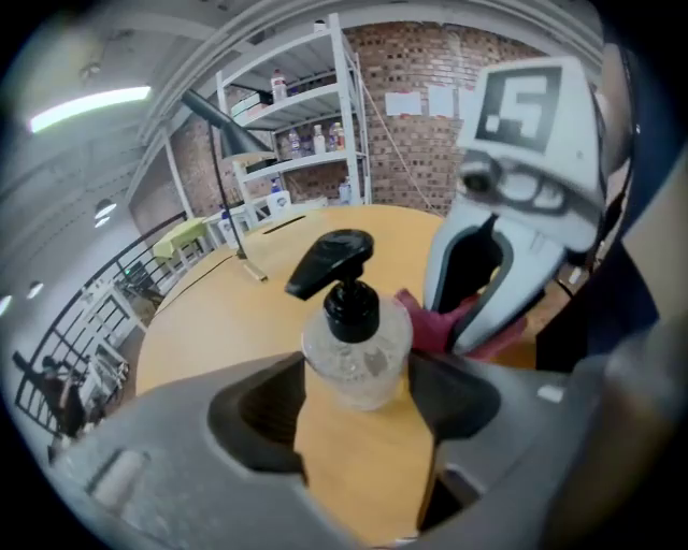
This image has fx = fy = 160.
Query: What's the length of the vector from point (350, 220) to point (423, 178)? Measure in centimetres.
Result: approx. 114.2 centimeters
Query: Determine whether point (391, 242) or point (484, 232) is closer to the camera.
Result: point (484, 232)
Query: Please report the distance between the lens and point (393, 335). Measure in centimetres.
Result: approx. 8.4 centimeters
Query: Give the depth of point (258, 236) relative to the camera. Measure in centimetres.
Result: approx. 34.1 centimeters
